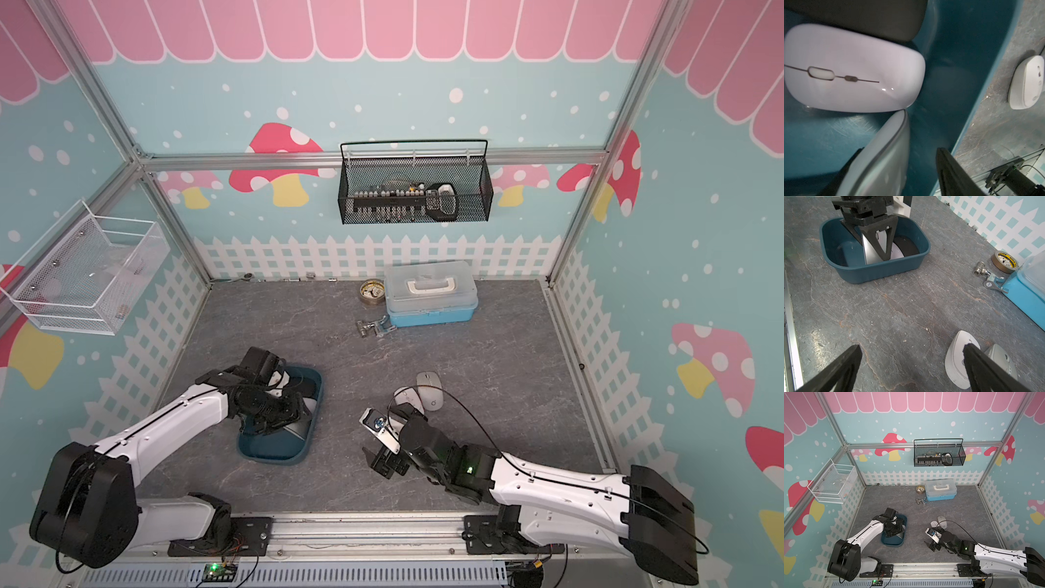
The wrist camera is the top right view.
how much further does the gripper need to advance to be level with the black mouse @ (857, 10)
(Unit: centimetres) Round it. about 2 cm
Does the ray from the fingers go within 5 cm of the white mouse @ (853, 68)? no
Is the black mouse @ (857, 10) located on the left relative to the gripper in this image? yes
